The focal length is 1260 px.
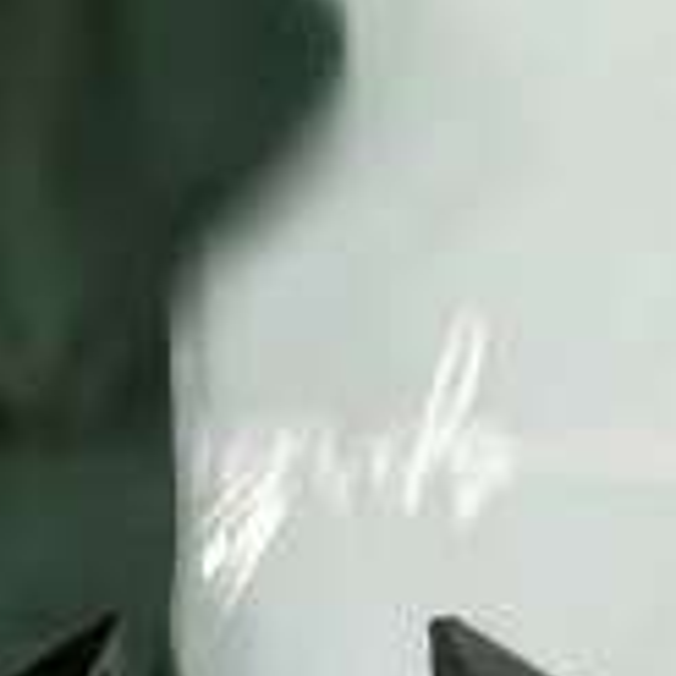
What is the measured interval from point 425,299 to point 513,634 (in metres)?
0.087

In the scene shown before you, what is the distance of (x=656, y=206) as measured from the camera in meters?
0.243

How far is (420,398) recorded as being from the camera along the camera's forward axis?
0.279 meters

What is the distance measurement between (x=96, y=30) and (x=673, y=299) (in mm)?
131

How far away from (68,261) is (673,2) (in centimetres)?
14.4

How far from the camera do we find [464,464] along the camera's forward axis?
0.927 feet

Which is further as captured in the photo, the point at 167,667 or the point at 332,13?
the point at 167,667

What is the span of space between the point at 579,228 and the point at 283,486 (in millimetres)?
98

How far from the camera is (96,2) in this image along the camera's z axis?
266 millimetres

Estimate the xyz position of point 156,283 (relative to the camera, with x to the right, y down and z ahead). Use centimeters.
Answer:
(-4.2, -1.3, 29.0)

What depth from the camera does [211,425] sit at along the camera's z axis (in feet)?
0.992

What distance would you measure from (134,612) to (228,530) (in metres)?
0.045

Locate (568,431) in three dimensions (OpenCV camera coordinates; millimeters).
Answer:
(49, 20, 270)

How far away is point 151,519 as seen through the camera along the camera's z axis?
323mm

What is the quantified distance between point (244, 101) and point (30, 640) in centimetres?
18.4

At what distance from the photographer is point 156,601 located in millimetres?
334

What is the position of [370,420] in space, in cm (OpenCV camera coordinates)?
(0.7, 1.9, 28.6)

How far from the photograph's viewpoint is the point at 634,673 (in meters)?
0.291

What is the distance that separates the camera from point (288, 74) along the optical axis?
25.8cm
